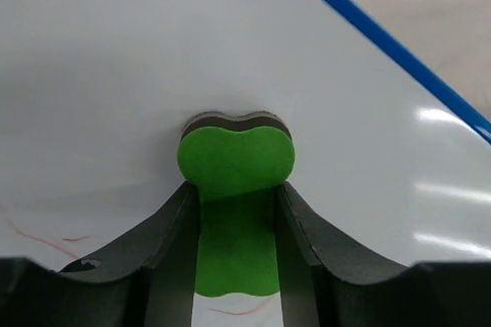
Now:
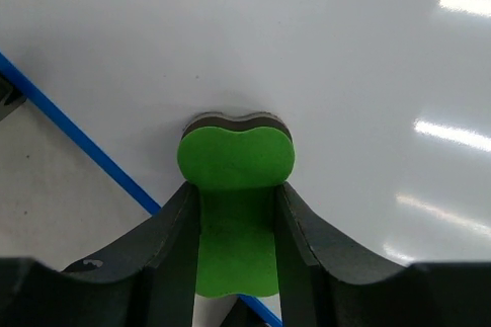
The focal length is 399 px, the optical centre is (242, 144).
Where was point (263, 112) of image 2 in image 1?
moved
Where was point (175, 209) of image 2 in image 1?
on the gripper
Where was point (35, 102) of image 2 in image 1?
hidden
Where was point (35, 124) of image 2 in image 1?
hidden
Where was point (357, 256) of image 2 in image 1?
on the gripper
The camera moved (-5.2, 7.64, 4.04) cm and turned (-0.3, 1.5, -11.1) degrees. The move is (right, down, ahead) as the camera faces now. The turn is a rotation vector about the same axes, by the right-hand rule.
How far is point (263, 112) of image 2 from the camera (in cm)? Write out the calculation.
Same point in image 1: it moved, so can't triangulate
Depth ≈ 13.3 cm
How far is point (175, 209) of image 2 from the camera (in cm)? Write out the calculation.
Same point in image 1: it moves with the camera, so can't triangulate
Depth ≈ 11.2 cm
